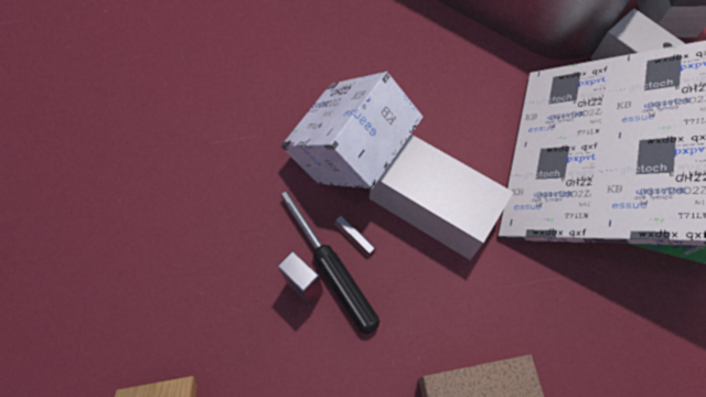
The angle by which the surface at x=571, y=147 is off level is 37 degrees.
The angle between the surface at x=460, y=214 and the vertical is 90 degrees.
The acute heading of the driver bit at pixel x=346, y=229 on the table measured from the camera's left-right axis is 46 degrees.
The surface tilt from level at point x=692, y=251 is 90 degrees.
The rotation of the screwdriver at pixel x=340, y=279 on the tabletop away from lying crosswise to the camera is 57 degrees.
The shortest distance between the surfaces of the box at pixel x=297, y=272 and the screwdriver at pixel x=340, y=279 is 6 millimeters.
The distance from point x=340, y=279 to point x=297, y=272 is 45 millimeters.
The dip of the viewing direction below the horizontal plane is 68 degrees.
